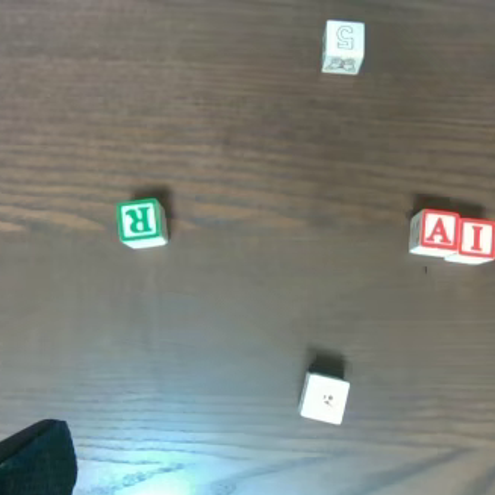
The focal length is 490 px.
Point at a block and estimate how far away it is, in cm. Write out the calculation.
Position in the image: (344, 38)
Endpoints: (324, 46), (364, 49)
Apparent size = √((364 - 324)² + (49 - 46)²) = 40 px
Real size ≈ 3.1 cm
Distance = focal length × real size / apparent size = 490 × 3.1 / 40 = 38.0 cm
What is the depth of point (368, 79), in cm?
41.6
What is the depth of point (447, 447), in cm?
38.8
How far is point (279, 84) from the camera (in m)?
0.410
